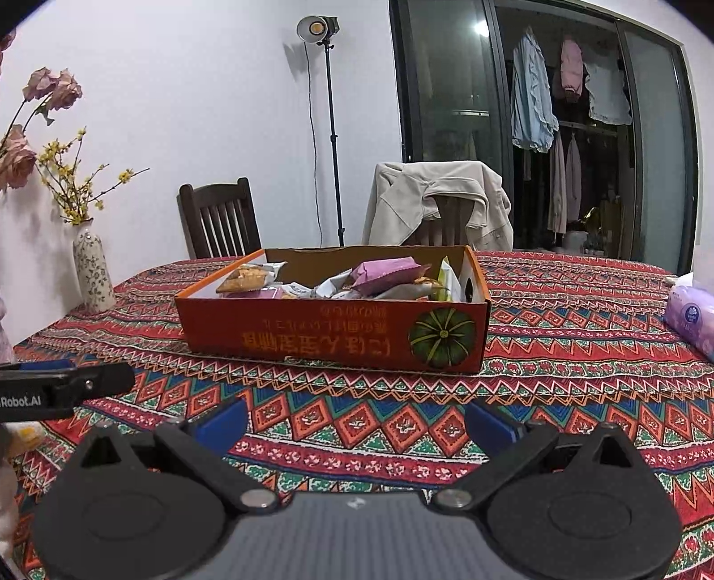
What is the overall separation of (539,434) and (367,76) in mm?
2113

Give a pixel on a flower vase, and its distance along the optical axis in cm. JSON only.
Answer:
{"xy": [93, 272], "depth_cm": 50.9}

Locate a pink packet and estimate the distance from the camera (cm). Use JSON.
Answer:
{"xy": [388, 272], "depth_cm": 31.0}

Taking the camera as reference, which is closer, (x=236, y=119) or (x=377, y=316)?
(x=377, y=316)

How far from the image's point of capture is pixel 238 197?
1.23 meters

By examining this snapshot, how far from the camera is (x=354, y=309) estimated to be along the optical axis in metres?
0.29

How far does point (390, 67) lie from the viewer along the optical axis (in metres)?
1.71

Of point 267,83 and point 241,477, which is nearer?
point 241,477

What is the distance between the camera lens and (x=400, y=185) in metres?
1.22

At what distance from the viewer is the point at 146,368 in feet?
1.06

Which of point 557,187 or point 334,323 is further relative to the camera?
point 557,187

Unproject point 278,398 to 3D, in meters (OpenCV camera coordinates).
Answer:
(-0.068, 0.093, 0.271)

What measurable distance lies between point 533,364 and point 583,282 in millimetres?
333

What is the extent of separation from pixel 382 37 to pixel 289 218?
1317 millimetres

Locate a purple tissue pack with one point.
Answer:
[693,317]

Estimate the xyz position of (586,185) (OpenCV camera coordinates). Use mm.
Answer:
(2434, -1181, 2819)

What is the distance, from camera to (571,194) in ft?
8.63

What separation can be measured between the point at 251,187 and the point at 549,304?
4.137ft

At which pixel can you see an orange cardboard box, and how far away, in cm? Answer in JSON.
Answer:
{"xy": [330, 335], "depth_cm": 30.2}

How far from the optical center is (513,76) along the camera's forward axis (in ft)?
6.69

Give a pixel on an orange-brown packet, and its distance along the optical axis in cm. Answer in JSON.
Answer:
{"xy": [247, 277], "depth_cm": 36.1}

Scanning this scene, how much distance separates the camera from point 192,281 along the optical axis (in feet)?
2.18
